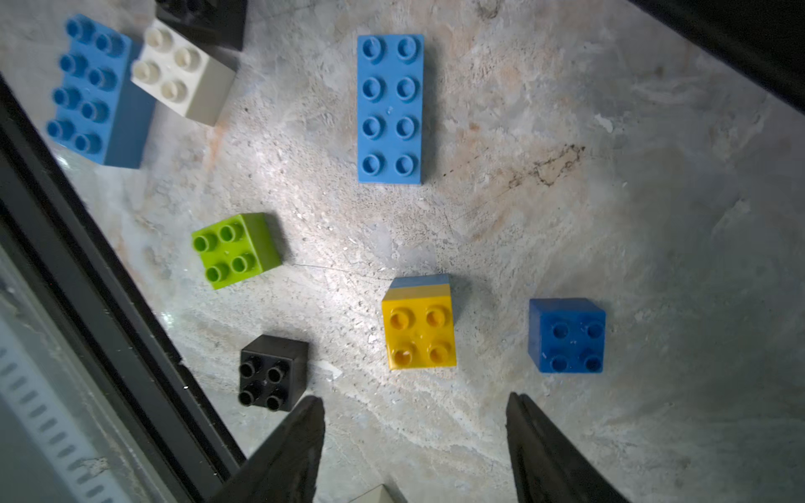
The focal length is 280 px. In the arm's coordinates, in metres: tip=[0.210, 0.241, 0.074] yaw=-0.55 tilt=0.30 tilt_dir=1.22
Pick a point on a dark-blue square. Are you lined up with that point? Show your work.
Dark-blue square: at (566, 322)
Spot straight below the gripper: (416, 348)
Error right in the picture ≈ 0.074 m
Error up in the picture ≈ 0.008 m
Picture right, in the arm's axes = (cos(yaw), sin(yaw)) = (cos(-0.55), sin(-0.55)) = (0.853, -0.523)
Picture up, in the arm's axes = (-sin(yaw), cos(yaw)) = (0.523, 0.853)
Move = error right × picture right + error up × picture up = 0.074 × (0.853, -0.523) + 0.008 × (0.523, 0.853) = (0.067, -0.032) m
New position = tip + move = (0.210, 0.241) + (0.067, -0.032) = (0.277, 0.209) m
Distance to move = √(0.067² + (-0.032)²) = 0.074 m
Lined up (within 0.02 m)? 0.074 ≥ 0.02, so no
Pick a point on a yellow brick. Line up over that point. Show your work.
Yellow brick: at (417, 308)
Spot straight below the gripper: (416, 348)
Error right in the picture ≈ 0.001 m
Error up in the picture ≈ 0.018 m
Picture right, in the arm's axes = (cos(yaw), sin(yaw)) = (cos(-0.55), sin(-0.55)) = (0.853, -0.523)
Picture up, in the arm's axes = (-sin(yaw), cos(yaw)) = (0.523, 0.853)
Move = error right × picture right + error up × picture up = 0.001 × (0.853, -0.523) + 0.018 × (0.523, 0.853) = (0.010, 0.015) m
New position = tip + move = (0.210, 0.241) + (0.010, 0.015) = (0.220, 0.256) m
Distance to move = √(0.010² + 0.015²) = 0.018 m
Lined up before the move (within 0.02 m)? 0.018 < 0.02, so yes
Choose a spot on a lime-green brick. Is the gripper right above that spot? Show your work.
Lime-green brick: at (233, 245)
Spot straight below the gripper: (416, 348)
Error right in the picture ≈ -0.099 m
Error up in the picture ≈ 0.041 m
Picture right, in the arm's axes = (cos(yaw), sin(yaw)) = (cos(-0.55), sin(-0.55)) = (0.853, -0.523)
Picture up, in the arm's axes = (-sin(yaw), cos(yaw)) = (0.523, 0.853)
Move = error right × picture right + error up × picture up = -0.099 × (0.853, -0.523) + 0.041 × (0.523, 0.853) = (-0.063, 0.087) m
New position = tip + move = (0.210, 0.241) + (-0.063, 0.087) = (0.147, 0.328) m
Distance to move = √((-0.063)² + 0.087²) = 0.107 m
Lined up (within 0.02 m)? 0.107 ≥ 0.02, so no
